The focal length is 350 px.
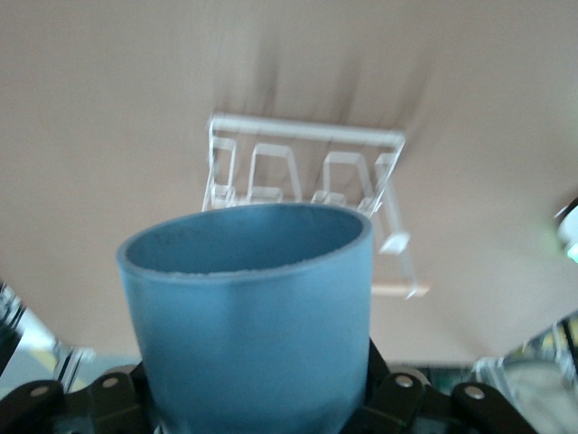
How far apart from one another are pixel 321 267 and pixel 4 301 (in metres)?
0.880

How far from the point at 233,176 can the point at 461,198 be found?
32.4 cm

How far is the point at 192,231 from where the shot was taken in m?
0.140

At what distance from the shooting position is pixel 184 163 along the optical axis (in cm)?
44.8

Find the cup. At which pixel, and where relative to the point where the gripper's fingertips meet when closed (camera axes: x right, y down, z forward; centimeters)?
(254, 308), offset (0.1, -4.1, -8.1)

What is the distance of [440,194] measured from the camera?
0.496 meters

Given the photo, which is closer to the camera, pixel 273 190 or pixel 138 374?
pixel 138 374

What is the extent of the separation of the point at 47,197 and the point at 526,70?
615mm

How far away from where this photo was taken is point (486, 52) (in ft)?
1.140

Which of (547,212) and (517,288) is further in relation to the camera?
(517,288)

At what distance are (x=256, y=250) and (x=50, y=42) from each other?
0.338 m

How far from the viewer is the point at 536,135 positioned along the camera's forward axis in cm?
42.2

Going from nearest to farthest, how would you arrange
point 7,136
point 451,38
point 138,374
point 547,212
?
point 138,374 < point 451,38 < point 7,136 < point 547,212

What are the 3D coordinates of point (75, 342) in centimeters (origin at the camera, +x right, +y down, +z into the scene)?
(-53.5, 30.0, 85.8)

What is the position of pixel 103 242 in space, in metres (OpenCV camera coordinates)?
(-0.307, 0.036, 0.567)

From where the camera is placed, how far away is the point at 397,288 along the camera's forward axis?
34.3 centimetres

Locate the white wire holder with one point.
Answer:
(309, 129)

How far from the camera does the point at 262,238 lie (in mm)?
155

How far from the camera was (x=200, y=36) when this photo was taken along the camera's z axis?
1.093 feet
